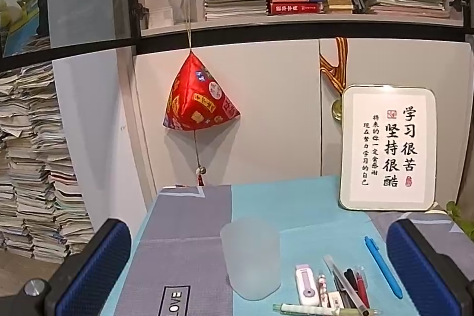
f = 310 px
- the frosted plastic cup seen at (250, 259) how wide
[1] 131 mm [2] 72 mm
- 2
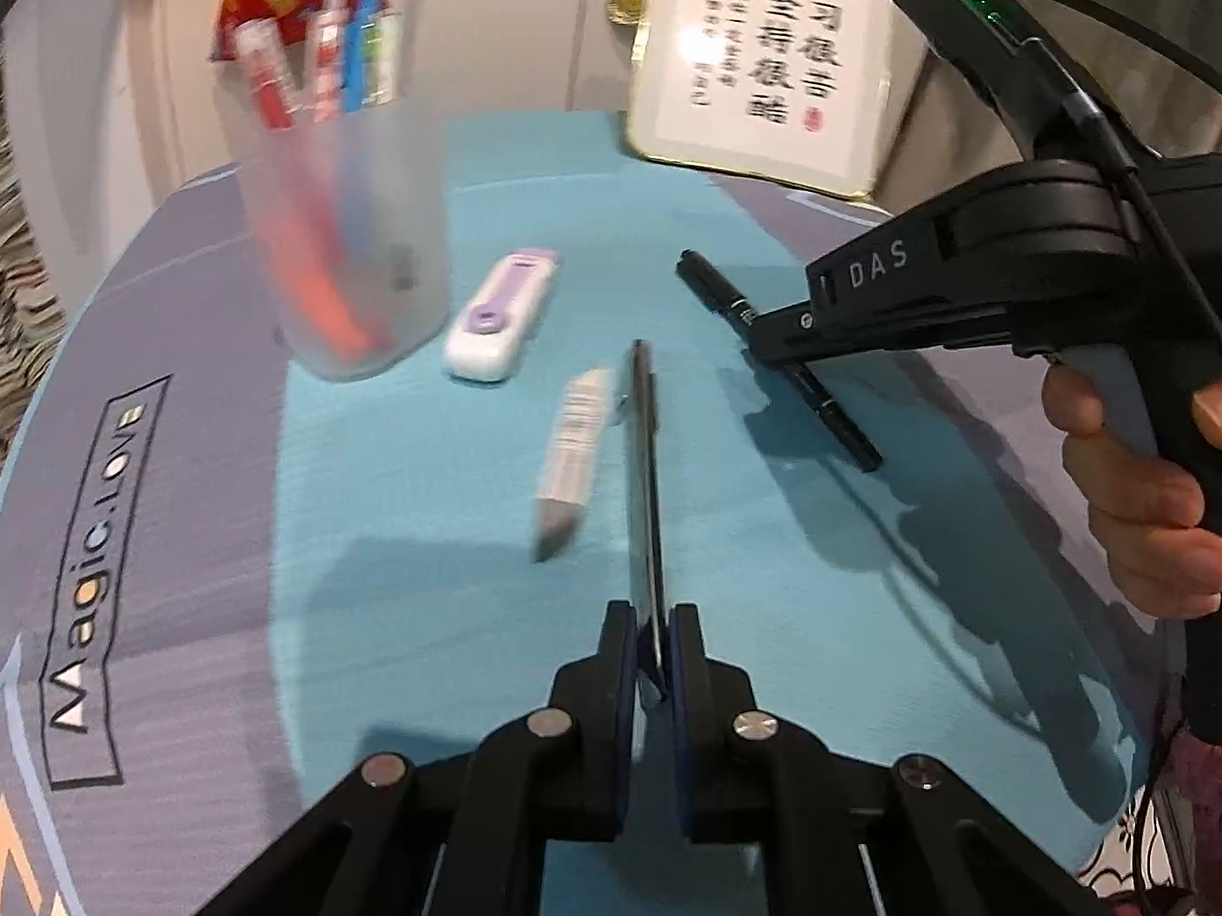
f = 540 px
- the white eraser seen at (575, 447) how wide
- 15 mm
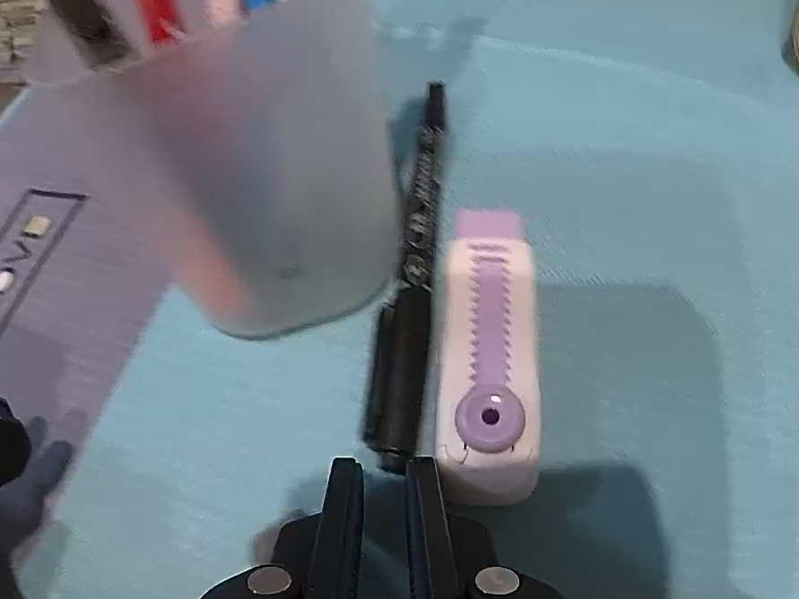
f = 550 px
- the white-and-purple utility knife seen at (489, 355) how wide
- 24 mm
